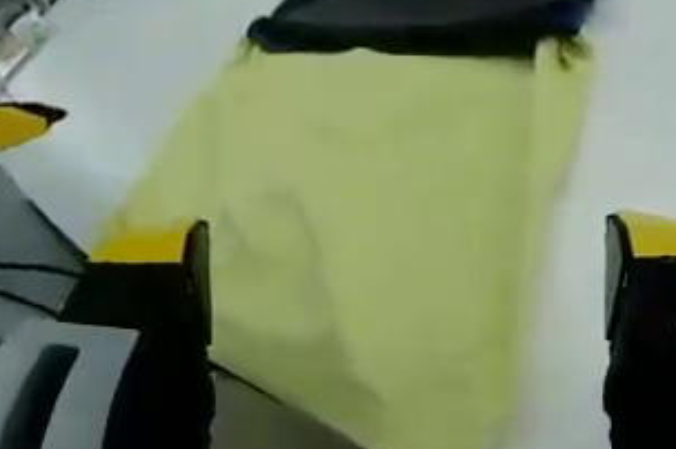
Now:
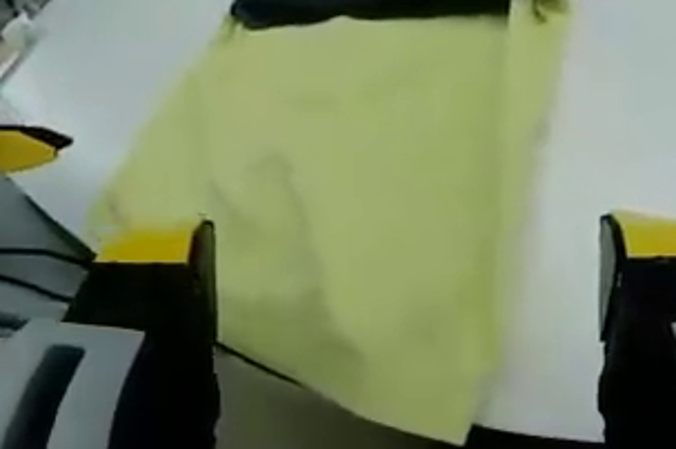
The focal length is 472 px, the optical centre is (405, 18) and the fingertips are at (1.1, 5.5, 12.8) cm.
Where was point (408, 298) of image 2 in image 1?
[424, 342]
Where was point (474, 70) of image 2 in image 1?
[497, 112]
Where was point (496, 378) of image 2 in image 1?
[509, 420]
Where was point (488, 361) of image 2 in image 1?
[501, 403]
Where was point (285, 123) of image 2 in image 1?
[302, 154]
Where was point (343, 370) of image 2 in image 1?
[358, 408]
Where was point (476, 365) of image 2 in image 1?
[490, 407]
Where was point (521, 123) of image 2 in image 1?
[544, 169]
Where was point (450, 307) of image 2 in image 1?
[467, 348]
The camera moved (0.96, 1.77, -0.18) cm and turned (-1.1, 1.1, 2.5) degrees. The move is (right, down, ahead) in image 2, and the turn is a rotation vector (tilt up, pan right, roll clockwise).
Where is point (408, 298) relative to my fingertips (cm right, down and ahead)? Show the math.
Match in image 1: (424, 342)
Lens distortion: too large to triangulate
Estimated depth ≈ 16.5 cm
Right of the camera ≈ 0.1 cm
Down from the camera ≈ 11.2 cm
Offset = (right, down, depth) - fingertips = (0.1, 11.2, 16.5) - (1.1, 5.5, 12.8) = (-1.0, 5.7, 3.7) cm
Between the fingers? no
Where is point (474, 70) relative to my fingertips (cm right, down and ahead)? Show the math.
Match in image 1: (497, 112)
Lens distortion: too large to triangulate
Estimated depth ≈ 26.2 cm
Right of the camera = (x - centre x) × depth / focal length = (474 - 405) × 26.2 / 472 = 3.8 cm
Down from the camera = (y - centre y) × depth / focal length = (70 - 18) × 26.2 / 472 = 2.9 cm
Offset = (right, down, depth) - fingertips = (3.8, 2.9, 26.2) - (1.1, 5.5, 12.8) = (2.7, -2.6, 13.4) cm
Between the fingers? no
